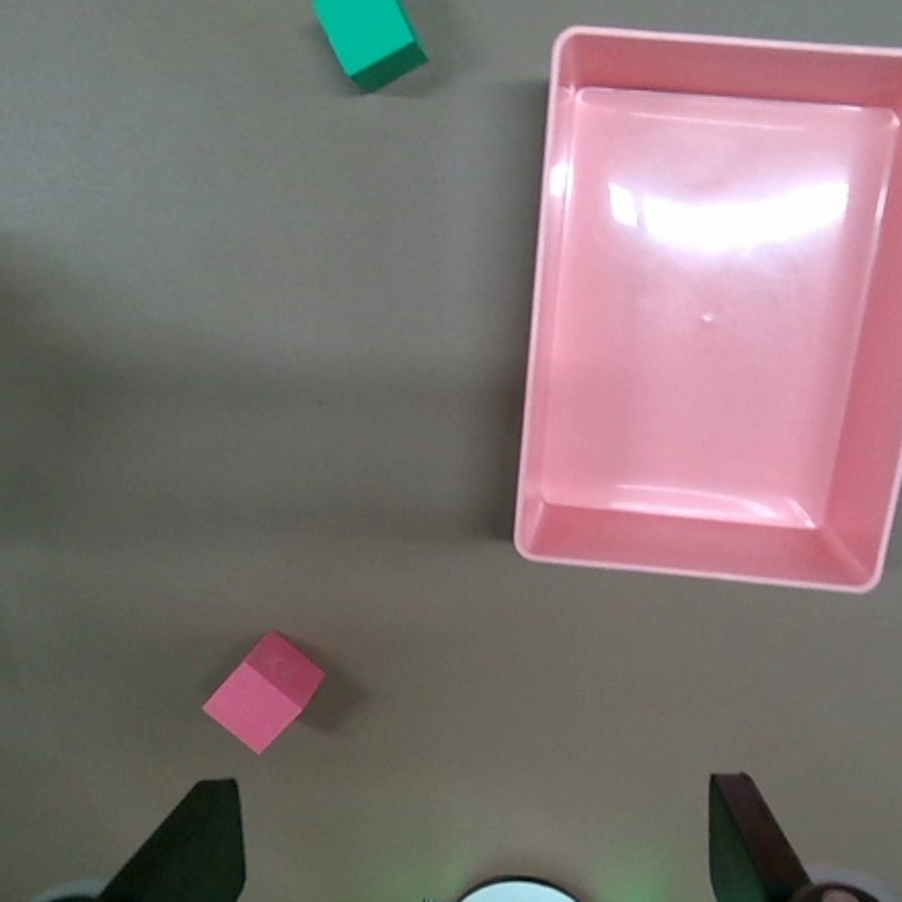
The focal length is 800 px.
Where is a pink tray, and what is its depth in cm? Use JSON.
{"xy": [755, 196], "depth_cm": 54.9}
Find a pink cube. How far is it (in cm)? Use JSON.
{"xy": [274, 683], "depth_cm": 62.4}
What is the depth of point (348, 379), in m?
0.608
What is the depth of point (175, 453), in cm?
63.5
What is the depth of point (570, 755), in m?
0.685
